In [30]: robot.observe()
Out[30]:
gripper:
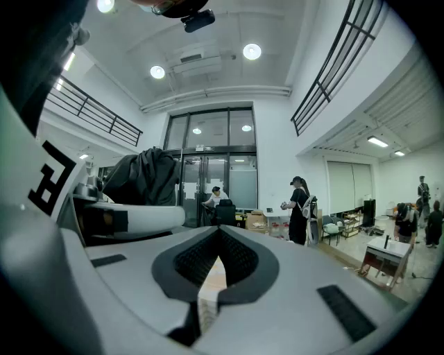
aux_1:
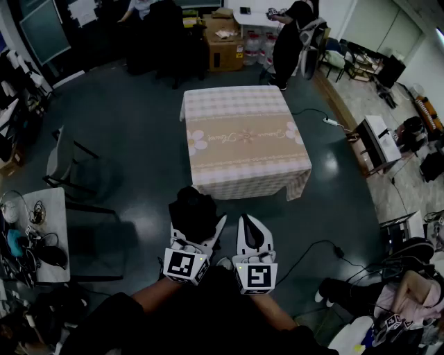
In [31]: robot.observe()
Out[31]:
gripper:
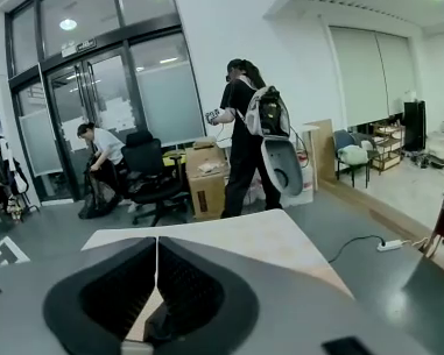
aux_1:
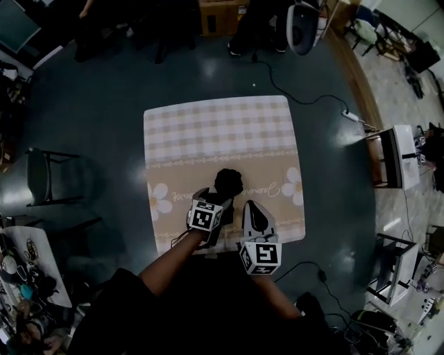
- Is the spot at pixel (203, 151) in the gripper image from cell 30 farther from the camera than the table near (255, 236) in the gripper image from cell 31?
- Yes
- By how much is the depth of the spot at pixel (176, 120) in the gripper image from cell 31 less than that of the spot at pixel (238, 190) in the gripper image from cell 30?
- 1.9 ft
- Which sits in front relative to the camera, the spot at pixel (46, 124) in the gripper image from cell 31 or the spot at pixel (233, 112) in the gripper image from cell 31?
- The spot at pixel (233, 112) in the gripper image from cell 31
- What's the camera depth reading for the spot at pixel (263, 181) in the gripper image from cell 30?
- Roughly 8.1 ft
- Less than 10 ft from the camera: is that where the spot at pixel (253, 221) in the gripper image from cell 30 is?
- Yes
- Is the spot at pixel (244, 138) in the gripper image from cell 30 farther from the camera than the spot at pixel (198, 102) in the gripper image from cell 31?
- Yes
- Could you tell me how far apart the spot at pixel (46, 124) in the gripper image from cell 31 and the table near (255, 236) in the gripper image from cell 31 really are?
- Roughly 10.4 ft
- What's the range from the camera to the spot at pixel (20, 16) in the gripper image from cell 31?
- Roughly 2.9 ft
